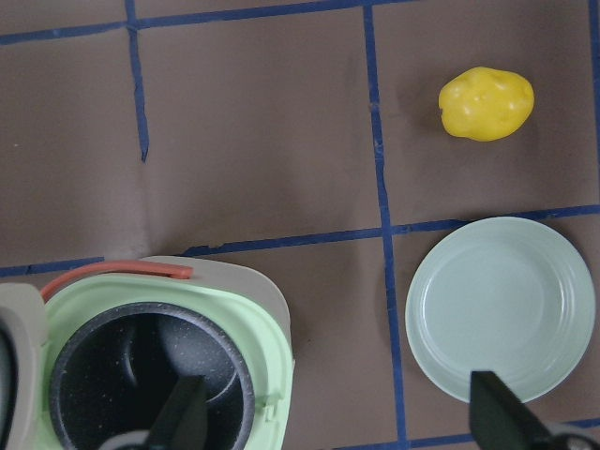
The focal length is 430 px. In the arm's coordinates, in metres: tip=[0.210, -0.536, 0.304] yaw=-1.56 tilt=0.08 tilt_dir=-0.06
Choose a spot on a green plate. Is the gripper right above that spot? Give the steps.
Green plate: pixel (501, 302)
Spot straight below the gripper: (313, 275)
Gap right in the image ≈ 0.201 m
Gap up in the image ≈ -0.032 m
Image right, in the arm's axes = (cos(yaw), sin(yaw)) = (cos(-1.56), sin(-1.56)) = (0.011, -1.000)
Image up, in the arm's axes = (-sin(yaw), cos(yaw)) = (1.000, 0.011)
Move = gap right · image right + gap up · image up = 0.201 · (0.011, -1.000) + (-0.032) · (1.000, 0.011) = (-0.030, -0.201) m
Goal = tip + move = (0.210, -0.536) + (-0.030, -0.201) = (0.180, -0.737) m
Distance to move = √((-0.030)² + (-0.201)²) = 0.203 m
Lined up (within 0.02 m)? 0.203 ≥ 0.02, so no
